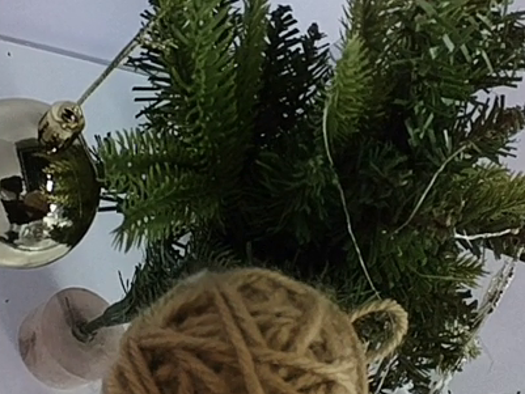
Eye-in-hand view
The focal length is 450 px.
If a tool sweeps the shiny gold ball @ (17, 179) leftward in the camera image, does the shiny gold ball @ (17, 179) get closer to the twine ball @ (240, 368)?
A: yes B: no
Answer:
B: no
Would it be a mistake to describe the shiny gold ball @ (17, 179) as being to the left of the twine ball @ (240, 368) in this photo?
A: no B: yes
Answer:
A: no
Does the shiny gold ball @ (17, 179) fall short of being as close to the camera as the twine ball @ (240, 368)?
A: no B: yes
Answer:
B: yes
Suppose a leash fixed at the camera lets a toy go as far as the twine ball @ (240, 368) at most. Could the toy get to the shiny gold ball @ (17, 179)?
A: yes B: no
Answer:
B: no
